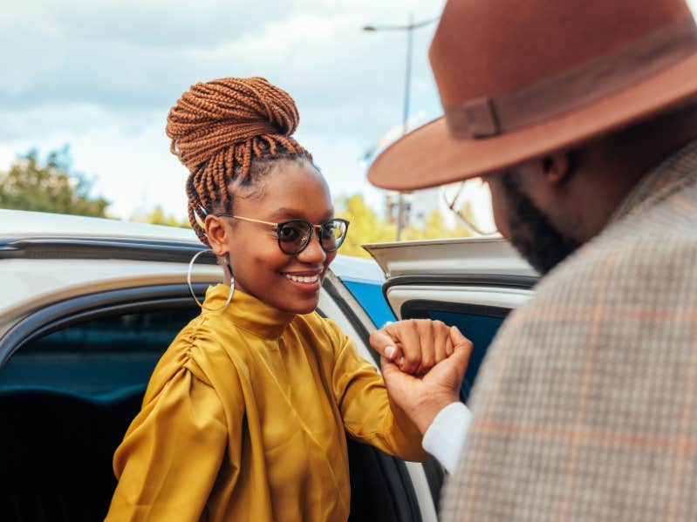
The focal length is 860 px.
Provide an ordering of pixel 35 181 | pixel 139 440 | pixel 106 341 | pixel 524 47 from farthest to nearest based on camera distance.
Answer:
pixel 35 181, pixel 106 341, pixel 139 440, pixel 524 47

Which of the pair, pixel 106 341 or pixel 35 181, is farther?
pixel 35 181

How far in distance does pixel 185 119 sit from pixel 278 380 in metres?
0.73

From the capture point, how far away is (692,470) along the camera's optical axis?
2.75 feet

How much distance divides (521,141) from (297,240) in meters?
1.02

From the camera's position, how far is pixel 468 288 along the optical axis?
2321mm

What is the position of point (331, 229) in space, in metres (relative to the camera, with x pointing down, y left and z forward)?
(-0.08, 0.04, 2.14)

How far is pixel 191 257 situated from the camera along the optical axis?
2.45 metres

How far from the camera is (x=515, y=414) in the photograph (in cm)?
91

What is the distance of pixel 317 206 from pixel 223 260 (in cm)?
28

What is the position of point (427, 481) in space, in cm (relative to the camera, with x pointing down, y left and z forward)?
(63, -23, 247)

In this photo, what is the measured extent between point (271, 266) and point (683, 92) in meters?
1.20

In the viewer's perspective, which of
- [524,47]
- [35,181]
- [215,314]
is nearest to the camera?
[524,47]

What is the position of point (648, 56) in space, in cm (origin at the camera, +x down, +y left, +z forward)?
(-26, -38, 111)

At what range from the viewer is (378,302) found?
2911 millimetres

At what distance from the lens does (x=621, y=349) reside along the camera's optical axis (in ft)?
2.85

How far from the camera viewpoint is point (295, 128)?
231cm

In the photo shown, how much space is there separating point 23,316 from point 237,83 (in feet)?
2.65

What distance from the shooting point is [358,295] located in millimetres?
2847

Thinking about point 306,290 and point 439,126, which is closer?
point 439,126

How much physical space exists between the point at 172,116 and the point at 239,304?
579mm

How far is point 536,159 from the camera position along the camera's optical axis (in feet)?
3.64

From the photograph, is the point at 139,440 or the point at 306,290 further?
the point at 306,290
